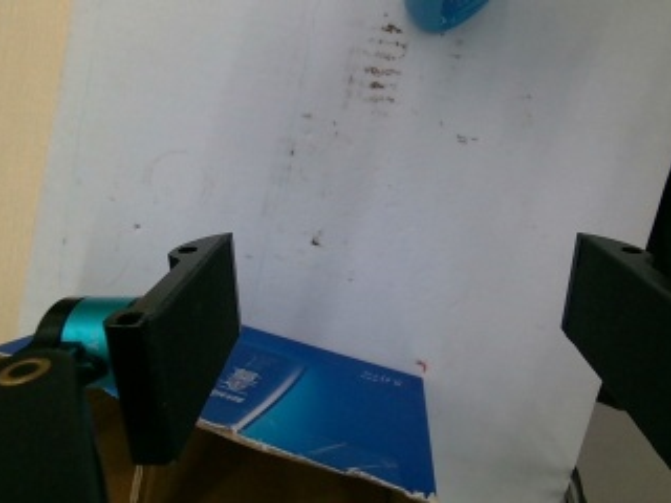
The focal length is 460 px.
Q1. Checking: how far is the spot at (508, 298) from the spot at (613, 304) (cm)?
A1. Somewhere around 29.1 centimetres.

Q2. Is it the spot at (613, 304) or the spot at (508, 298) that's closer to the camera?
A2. The nearer one is the spot at (613, 304).

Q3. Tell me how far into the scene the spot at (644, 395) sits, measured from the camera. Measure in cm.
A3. About 7.8 centimetres from the camera.

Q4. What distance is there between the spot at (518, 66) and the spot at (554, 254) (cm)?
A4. 15.2 centimetres or so.

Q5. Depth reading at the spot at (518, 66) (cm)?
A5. It's about 34.7 centimetres away.

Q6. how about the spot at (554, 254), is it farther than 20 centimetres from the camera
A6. Yes.

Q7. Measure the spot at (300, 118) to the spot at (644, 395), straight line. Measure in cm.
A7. Around 33.5 centimetres.

